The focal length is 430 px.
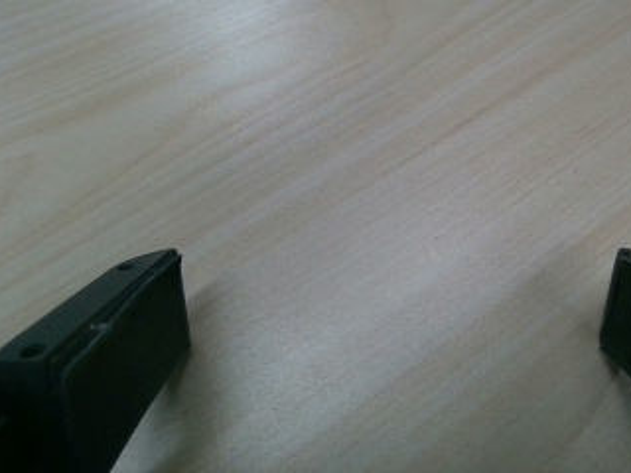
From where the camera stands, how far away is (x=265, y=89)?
0.447 feet

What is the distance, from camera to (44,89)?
0.142m

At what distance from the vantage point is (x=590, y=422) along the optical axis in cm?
8.6

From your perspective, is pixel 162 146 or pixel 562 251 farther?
pixel 162 146

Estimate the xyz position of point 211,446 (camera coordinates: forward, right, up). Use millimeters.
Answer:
(92, -22, -44)

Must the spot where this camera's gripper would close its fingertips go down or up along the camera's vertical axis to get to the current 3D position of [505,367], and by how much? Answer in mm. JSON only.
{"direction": "down", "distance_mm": 22}

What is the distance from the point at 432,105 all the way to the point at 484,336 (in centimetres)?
7.1

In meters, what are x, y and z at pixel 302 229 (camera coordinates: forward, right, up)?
(0.113, -0.003, 0.002)

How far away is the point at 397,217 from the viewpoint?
4.43 inches

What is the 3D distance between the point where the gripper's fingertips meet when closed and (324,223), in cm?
2.0

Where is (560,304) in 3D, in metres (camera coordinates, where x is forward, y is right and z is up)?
(0.098, 0.059, -0.016)

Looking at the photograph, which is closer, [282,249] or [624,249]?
[624,249]

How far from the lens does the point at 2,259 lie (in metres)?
0.116

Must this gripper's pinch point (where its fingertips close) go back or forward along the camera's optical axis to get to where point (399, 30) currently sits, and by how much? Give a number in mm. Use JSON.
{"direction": "forward", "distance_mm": 32}

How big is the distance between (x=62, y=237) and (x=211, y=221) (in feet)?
0.129

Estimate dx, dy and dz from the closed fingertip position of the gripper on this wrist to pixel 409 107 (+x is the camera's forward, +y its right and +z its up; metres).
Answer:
(0.016, 0.010, 0.047)

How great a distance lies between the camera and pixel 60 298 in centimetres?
11.1

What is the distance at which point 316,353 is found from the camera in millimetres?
99

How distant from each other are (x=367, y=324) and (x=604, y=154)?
84mm

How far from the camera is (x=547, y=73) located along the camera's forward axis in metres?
0.130

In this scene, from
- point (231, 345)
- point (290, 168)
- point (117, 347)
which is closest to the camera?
point (117, 347)

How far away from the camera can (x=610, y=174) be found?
0.112 m

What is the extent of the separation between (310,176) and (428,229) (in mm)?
36

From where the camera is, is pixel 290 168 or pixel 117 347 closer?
pixel 117 347

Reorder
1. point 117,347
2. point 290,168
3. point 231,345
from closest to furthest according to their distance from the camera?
point 117,347
point 231,345
point 290,168

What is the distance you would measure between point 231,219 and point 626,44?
0.140 meters

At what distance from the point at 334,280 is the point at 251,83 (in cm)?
7.2
